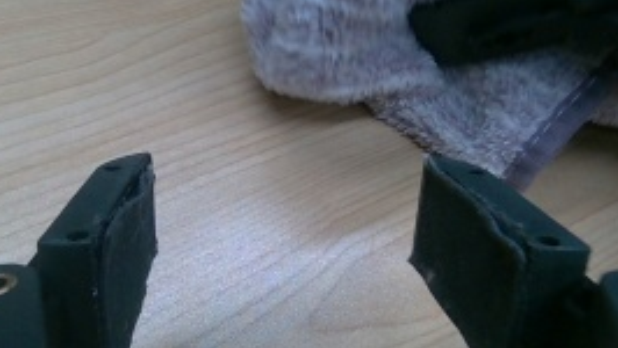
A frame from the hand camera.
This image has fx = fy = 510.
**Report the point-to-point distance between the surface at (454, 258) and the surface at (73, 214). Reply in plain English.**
I get 63 millimeters.

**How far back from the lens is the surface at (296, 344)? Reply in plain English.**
Maybe 122 millimeters.

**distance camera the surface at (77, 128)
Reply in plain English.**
Around 150 millimeters.

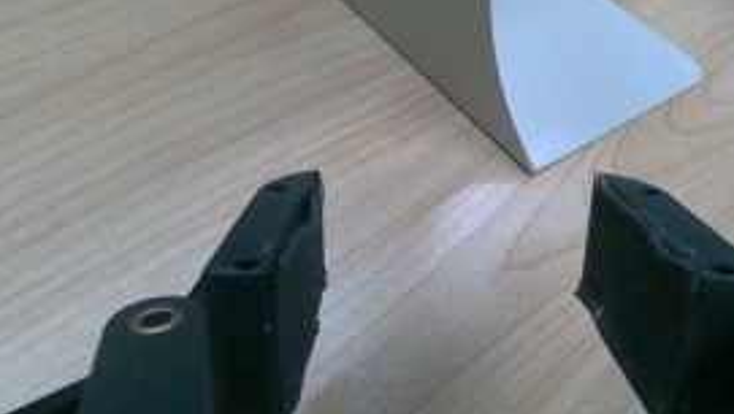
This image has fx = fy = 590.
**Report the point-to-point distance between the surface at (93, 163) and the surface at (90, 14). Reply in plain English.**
I get 66 millimeters.

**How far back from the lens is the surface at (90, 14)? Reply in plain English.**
Maybe 190 millimeters.

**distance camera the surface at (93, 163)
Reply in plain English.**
Around 152 millimeters.

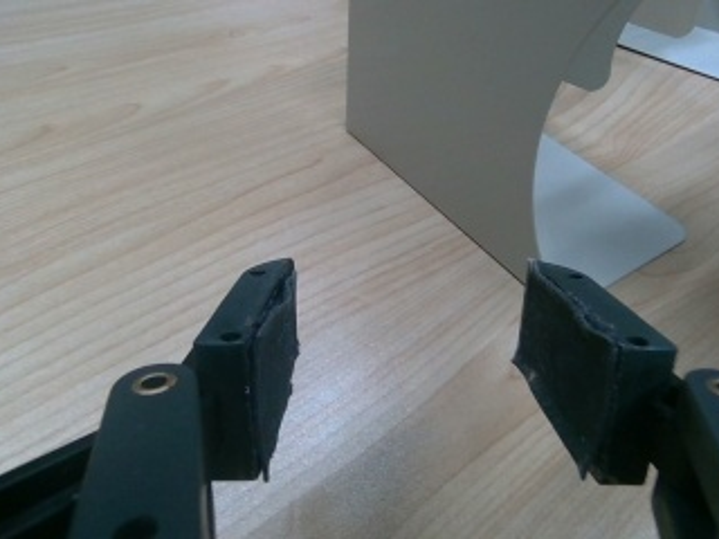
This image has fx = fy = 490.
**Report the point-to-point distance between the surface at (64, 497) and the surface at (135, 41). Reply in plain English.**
I get 311 millimeters.

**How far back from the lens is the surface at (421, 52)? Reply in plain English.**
Maybe 177 millimeters.

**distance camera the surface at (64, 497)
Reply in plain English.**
Around 62 millimeters.

